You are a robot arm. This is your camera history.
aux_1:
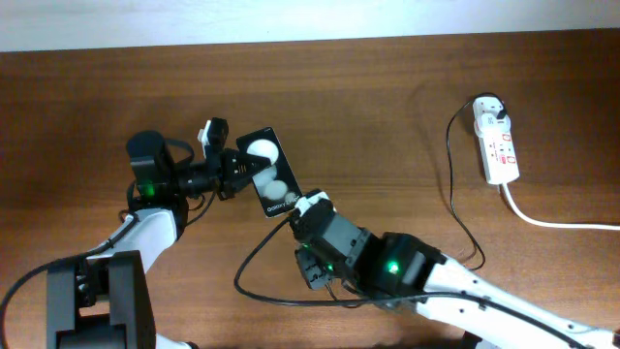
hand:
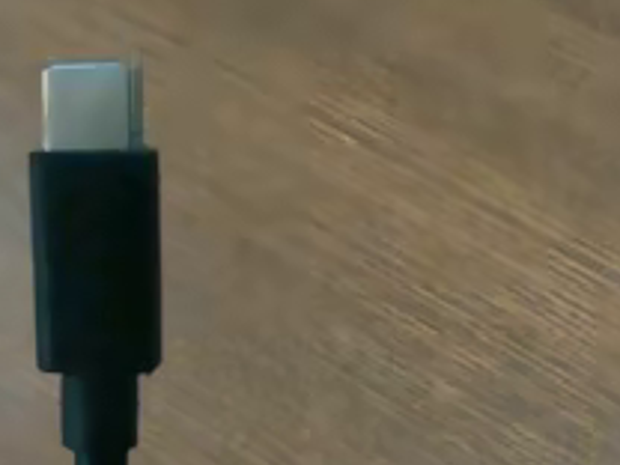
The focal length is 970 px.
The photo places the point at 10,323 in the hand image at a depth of 0.272 m.
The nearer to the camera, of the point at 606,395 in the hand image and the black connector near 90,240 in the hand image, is the black connector near 90,240 in the hand image.
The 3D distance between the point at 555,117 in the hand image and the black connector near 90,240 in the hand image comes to 0.210 m.
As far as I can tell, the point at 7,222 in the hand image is 0.277 m from the camera.
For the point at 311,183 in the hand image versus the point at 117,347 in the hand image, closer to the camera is the point at 117,347 in the hand image.
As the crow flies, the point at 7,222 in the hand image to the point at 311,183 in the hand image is 0.089 m.
